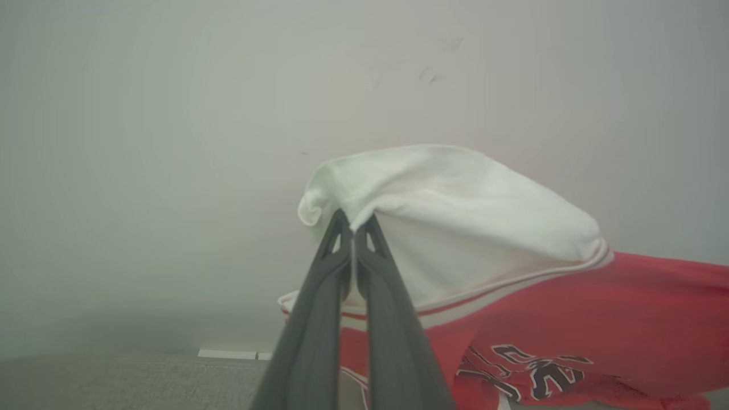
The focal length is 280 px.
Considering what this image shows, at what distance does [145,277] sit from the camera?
0.373m

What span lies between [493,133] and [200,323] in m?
0.448

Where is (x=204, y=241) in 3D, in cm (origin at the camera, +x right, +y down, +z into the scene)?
(-19.6, 6.0, 34.6)

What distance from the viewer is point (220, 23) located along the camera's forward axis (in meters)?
0.235

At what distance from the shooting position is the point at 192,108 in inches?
10.84

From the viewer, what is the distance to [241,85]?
0.263 meters

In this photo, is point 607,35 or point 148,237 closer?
point 607,35

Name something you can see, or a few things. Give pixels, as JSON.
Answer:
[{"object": "white sleeve", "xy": [455, 210]}]

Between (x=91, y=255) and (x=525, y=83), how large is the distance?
561 millimetres

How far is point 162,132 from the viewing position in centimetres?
28.8

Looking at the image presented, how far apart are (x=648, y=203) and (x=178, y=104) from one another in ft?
1.746

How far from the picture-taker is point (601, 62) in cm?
24.6

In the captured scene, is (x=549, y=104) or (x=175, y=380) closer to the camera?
(x=175, y=380)

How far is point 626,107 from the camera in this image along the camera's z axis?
0.265 m

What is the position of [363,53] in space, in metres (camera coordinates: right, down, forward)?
(0.002, -0.122, 0.243)

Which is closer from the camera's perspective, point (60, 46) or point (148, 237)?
point (60, 46)

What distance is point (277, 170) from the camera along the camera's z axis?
30.2cm

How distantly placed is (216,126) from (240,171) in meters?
0.051
